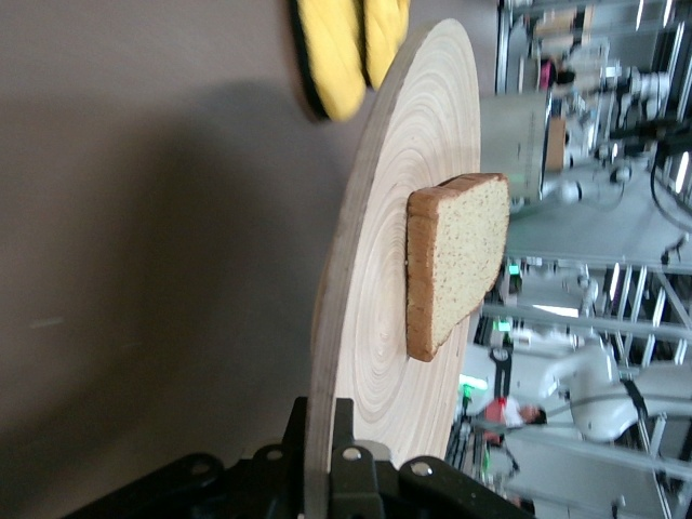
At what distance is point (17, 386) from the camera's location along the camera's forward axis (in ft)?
0.48

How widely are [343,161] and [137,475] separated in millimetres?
276

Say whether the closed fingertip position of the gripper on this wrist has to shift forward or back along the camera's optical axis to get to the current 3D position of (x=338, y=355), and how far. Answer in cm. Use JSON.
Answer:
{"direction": "back", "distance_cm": 5.0}

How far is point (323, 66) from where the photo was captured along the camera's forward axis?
0.29 m

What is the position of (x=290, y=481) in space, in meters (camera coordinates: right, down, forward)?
(-0.016, 0.058, 0.111)

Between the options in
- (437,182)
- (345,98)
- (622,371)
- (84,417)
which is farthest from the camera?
(622,371)

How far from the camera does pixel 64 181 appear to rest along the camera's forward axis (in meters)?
0.15

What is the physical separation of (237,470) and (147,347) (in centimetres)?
10.4

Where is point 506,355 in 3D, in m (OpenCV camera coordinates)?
(0.391, 0.226, 1.040)

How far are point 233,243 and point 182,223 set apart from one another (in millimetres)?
41

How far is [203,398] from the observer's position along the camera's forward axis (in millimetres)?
235

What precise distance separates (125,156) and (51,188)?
0.04 m

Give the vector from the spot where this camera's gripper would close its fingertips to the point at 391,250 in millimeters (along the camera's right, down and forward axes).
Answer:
(32, -69, 50)

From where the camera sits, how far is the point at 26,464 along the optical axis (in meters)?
0.15

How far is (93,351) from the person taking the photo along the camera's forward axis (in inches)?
6.72

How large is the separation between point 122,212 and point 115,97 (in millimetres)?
47

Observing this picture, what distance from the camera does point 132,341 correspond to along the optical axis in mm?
188

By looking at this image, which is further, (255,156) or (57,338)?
(255,156)

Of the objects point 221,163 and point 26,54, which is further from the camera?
point 221,163

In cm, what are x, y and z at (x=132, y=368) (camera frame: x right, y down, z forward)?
(-9.9, 4.7, 18.9)

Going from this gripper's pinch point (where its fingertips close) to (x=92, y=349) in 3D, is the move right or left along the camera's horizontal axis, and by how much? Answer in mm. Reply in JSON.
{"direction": "left", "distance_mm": 95}

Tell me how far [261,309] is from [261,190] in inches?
3.05

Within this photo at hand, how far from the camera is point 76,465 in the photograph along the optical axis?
168mm

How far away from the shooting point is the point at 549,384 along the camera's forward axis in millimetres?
987

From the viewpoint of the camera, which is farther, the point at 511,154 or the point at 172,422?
the point at 511,154

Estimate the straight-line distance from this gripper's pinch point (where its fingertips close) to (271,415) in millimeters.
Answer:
152

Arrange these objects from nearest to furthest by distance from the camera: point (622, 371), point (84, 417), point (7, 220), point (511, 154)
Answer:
1. point (7, 220)
2. point (84, 417)
3. point (511, 154)
4. point (622, 371)
